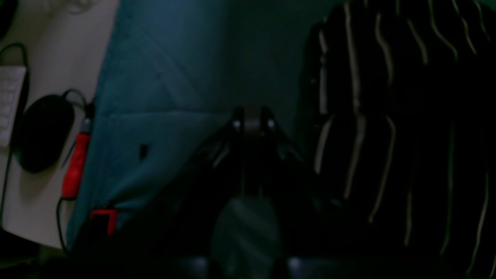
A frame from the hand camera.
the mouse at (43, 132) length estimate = 10 centimeters
